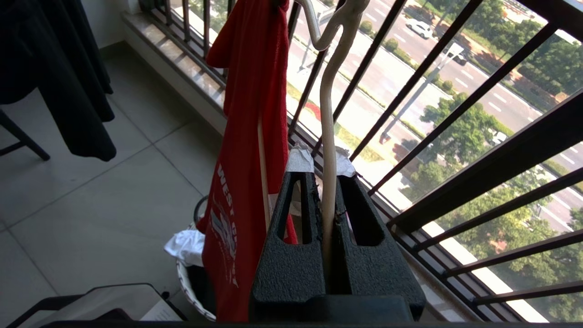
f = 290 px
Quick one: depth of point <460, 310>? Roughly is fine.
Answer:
approx. 105 cm
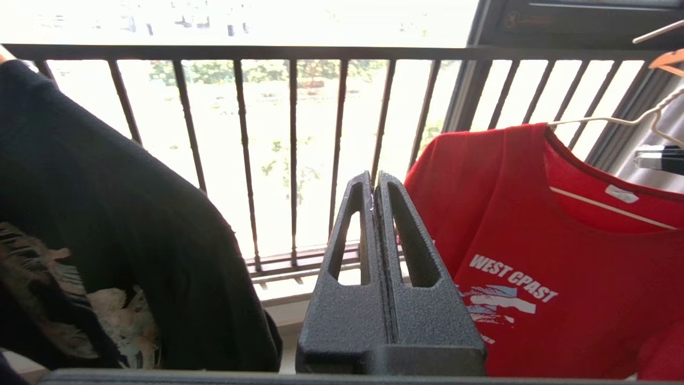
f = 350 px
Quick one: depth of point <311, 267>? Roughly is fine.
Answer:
approx. 135 cm
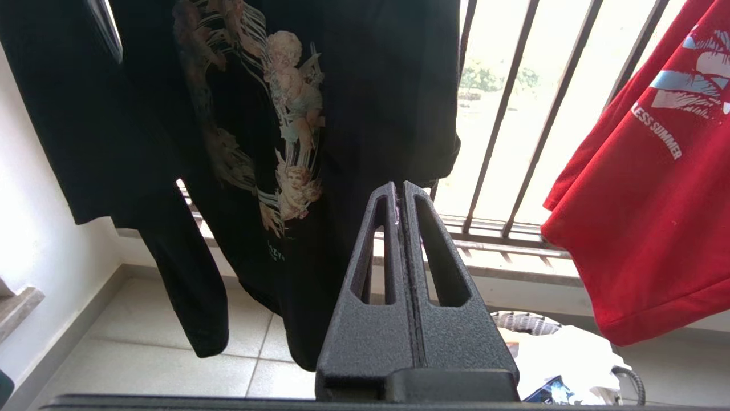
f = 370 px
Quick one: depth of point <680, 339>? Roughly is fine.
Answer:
approx. 130 cm
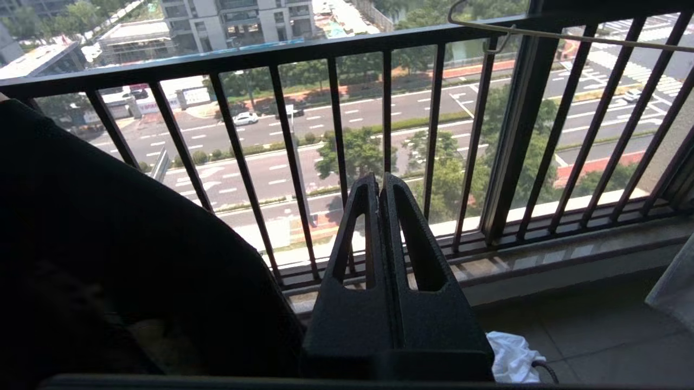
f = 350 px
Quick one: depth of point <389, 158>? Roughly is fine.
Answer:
approx. 110 cm
